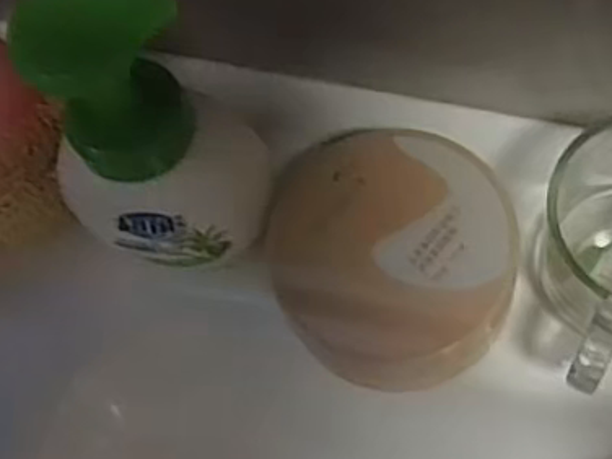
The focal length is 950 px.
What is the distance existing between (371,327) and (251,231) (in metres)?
0.071

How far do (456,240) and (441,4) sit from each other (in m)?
0.155

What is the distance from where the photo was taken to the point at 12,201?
0.458 metres

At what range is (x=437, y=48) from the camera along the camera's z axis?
1.585ft

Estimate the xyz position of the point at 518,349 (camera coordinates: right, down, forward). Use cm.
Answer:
(9.7, 5.5, 42.3)

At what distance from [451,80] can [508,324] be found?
0.131 metres

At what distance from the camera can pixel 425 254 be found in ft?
1.287

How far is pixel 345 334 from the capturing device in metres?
0.395

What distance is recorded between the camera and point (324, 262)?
0.397m

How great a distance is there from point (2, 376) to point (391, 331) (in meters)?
0.190

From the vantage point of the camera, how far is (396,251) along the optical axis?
0.395 meters

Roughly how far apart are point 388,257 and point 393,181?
35 mm

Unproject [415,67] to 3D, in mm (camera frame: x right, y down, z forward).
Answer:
(57, -83, 482)

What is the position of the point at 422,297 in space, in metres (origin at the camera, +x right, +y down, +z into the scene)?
(0.049, 0.028, 0.390)

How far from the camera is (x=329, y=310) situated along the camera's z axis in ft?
1.296

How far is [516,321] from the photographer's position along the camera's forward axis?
1.391ft

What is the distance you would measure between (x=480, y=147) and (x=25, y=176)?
0.214 meters

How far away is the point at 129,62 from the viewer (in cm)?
33.4
